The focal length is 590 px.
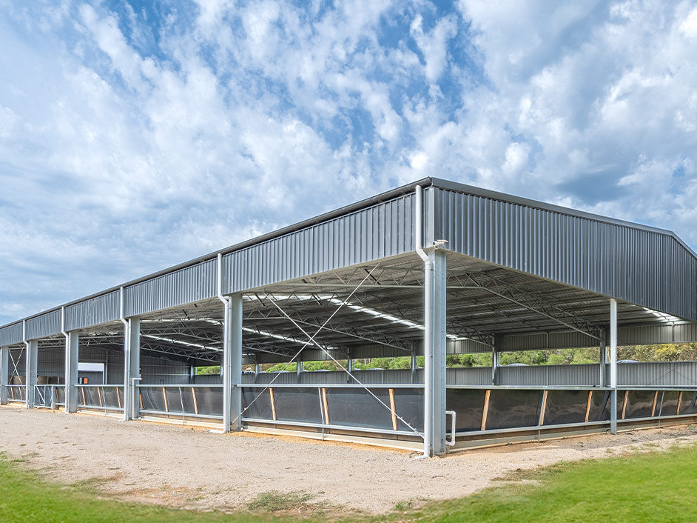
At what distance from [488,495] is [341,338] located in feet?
91.5

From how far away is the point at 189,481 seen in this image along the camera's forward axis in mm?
10017

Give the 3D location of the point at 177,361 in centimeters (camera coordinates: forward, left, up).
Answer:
(5468, 1544, -920)

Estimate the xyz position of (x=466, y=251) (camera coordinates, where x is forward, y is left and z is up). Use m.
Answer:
(13.96, -2.83, 0.21)

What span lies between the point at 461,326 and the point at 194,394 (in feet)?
47.7

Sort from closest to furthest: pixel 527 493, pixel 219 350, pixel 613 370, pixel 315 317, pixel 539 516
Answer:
pixel 539 516 → pixel 527 493 → pixel 613 370 → pixel 315 317 → pixel 219 350

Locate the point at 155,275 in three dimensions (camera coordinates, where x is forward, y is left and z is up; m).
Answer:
(25.20, 7.98, -0.63)

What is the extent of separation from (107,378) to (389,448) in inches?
1840

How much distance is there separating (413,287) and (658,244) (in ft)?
31.6

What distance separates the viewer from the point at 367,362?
61.1 metres

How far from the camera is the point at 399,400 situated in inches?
542

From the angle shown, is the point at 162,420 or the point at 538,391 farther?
the point at 162,420

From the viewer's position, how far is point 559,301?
22.4m

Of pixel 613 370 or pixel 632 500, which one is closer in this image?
pixel 632 500

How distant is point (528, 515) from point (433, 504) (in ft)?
4.35

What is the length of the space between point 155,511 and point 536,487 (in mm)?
5533

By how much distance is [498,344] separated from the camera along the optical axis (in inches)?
1264

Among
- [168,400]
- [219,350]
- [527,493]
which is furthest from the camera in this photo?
[219,350]

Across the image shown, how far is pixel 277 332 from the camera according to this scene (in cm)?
3386

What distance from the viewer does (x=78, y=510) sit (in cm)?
772

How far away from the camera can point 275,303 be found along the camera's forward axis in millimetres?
23161

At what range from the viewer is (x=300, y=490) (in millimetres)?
8993

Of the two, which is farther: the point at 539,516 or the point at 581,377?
the point at 581,377
